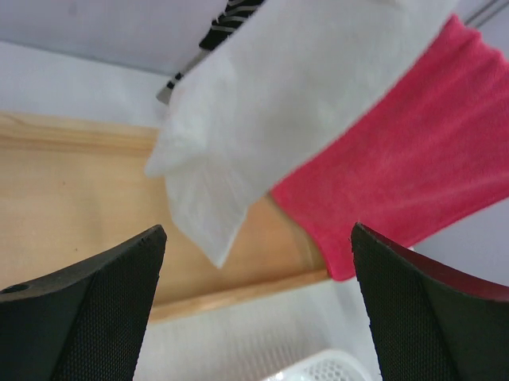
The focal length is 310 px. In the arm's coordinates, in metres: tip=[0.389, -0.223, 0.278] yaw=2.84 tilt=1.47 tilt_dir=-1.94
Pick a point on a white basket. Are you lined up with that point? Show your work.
White basket: pixel (329, 365)
Where the gripper would land, going straight down: (127, 318)
Offset right in the image ≈ 0.240 m
Offset up in the image ≈ -0.041 m
Image right, in the arm's axes = (cos(yaw), sin(yaw)) = (cos(2.84), sin(2.84)) = (-0.955, 0.297)
Image up, in the arm's axes = (-sin(yaw), cos(yaw)) = (-0.297, -0.955)
Move = offset right * image right + offset up * image up = 0.240 * (-0.955, 0.297) + (-0.041) * (-0.297, -0.955) = (-0.217, 0.110) m
New position = tip + move = (0.389, -0.223) + (-0.217, 0.110) = (0.172, -0.113) m
Length of the move = sqrt((-0.217)^2 + 0.110^2) = 0.243 m
Lined up (within 0.02 m)? 0.243 >= 0.02, so no
